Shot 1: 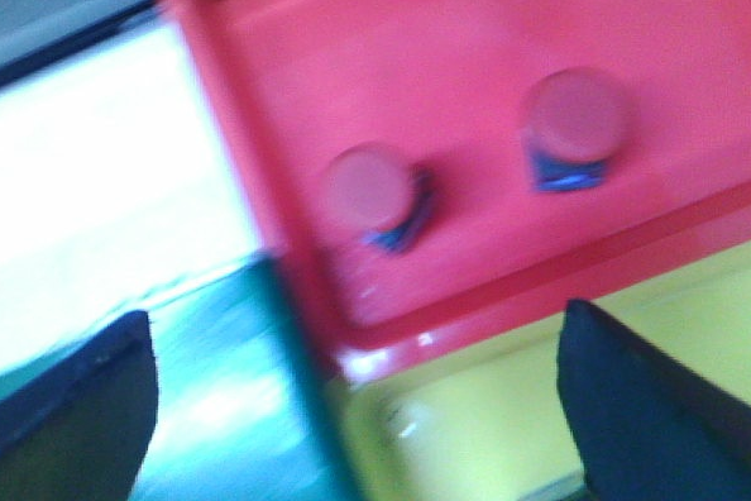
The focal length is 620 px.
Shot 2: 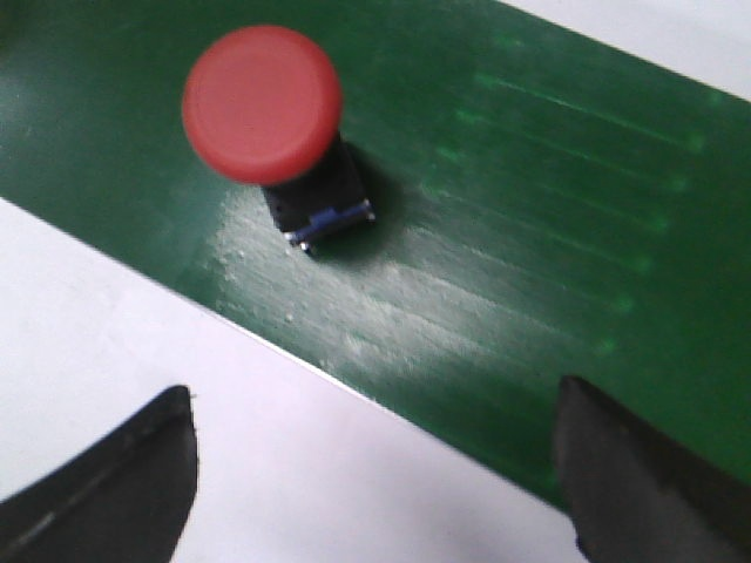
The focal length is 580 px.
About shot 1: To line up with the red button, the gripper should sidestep right.
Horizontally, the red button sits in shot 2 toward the left.
